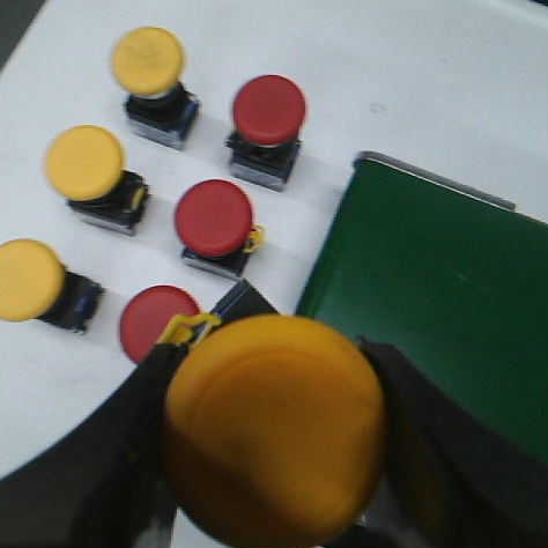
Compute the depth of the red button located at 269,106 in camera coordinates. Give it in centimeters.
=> 28.1 cm
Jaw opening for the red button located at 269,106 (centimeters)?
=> 3.5 cm
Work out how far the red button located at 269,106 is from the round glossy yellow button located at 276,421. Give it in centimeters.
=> 21.2 cm
